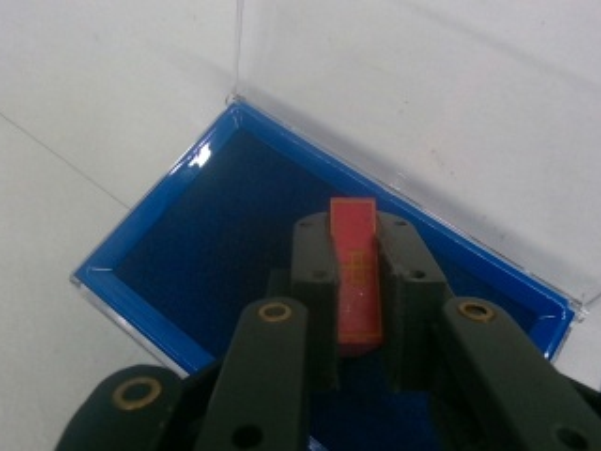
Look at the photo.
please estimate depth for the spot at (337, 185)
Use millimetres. 138 mm, roughly.
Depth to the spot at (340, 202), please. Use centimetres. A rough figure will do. Roughly 10 cm from the viewpoint.
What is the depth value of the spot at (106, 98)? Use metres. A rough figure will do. I'd estimate 0.18 m.
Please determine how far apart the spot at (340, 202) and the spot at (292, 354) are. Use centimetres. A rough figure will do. Looks like 5 cm.
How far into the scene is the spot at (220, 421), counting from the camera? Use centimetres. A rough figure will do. Close to 5 cm.
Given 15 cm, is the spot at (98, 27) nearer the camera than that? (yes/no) No.
